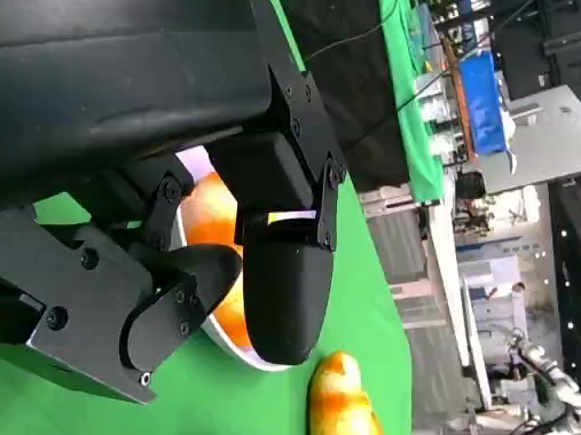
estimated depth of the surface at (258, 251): 144 mm
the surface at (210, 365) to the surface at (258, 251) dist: 141 mm
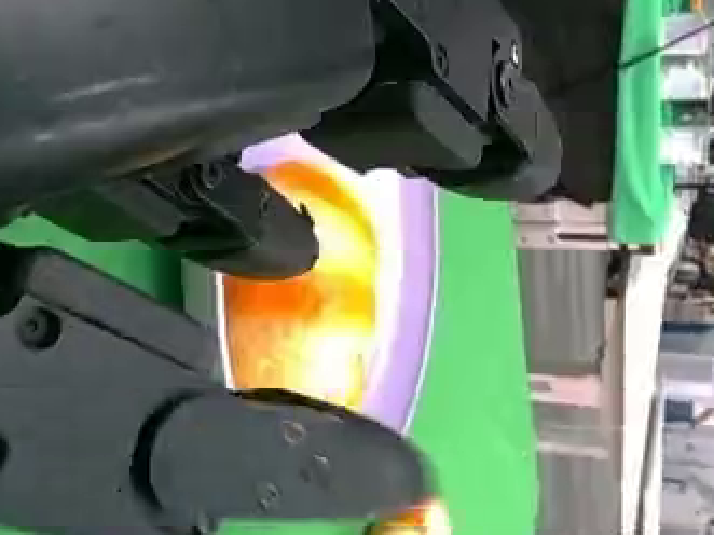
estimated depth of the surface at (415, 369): 398 mm
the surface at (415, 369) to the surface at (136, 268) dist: 182 mm
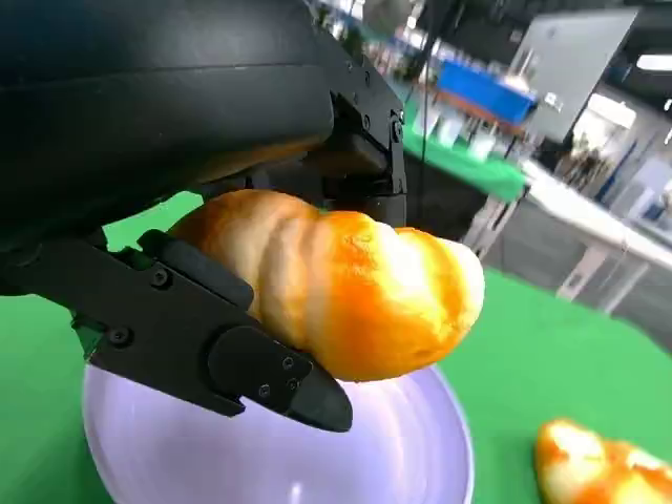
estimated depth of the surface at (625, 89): 3805 mm
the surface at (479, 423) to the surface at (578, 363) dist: 207 mm
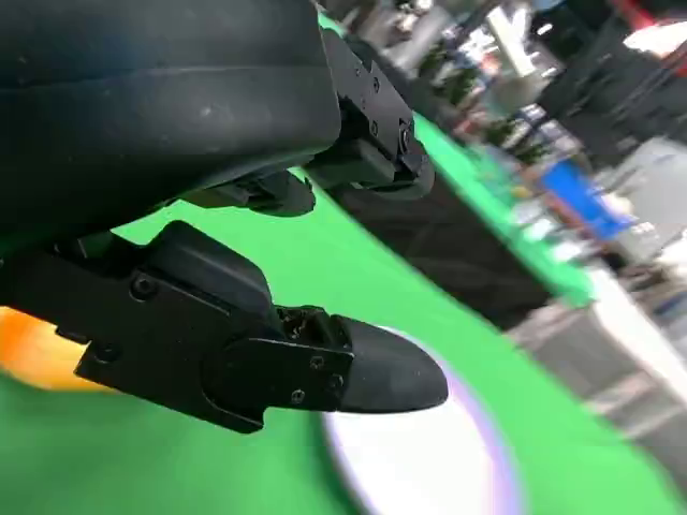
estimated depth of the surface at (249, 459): 245 mm
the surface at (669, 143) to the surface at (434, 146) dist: 1132 mm
